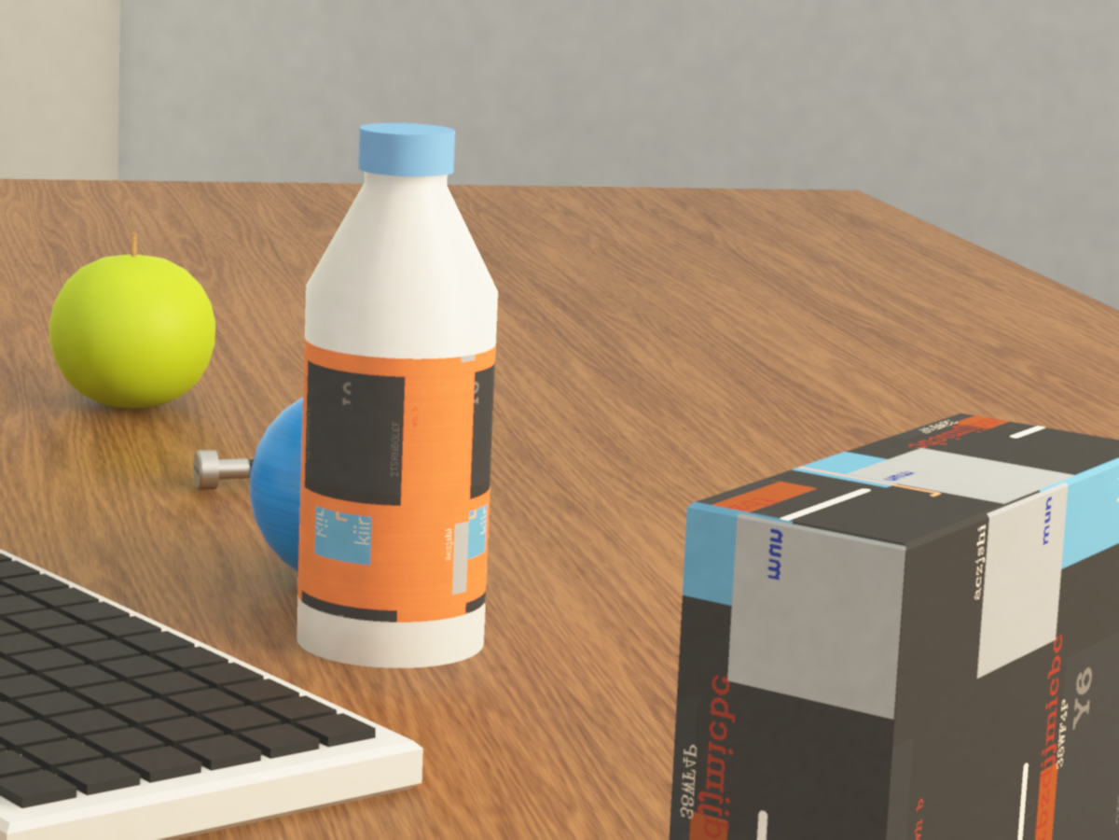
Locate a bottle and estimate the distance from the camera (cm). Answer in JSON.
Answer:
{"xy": [397, 418], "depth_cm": 94.0}

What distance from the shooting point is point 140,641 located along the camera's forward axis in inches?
36.03

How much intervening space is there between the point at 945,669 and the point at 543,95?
3.641m

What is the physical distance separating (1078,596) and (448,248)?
486mm

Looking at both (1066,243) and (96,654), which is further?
(1066,243)

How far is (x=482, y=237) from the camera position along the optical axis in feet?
6.011

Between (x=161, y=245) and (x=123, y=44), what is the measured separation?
9.328 feet

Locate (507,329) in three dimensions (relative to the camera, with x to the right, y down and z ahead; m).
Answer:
(-0.026, -0.046, 1.540)

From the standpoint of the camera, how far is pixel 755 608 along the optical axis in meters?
0.440

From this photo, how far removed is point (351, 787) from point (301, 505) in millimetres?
160

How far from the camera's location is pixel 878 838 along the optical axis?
435 mm

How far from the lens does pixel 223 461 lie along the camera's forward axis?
117.7cm

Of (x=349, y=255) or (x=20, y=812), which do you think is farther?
(x=349, y=255)

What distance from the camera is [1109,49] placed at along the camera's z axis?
353.2 cm

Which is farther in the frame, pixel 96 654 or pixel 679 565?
pixel 679 565

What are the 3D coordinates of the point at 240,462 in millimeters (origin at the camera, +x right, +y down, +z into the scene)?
(-125, 17, 1178)

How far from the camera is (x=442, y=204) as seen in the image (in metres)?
0.948

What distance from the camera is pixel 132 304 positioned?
1.281 meters
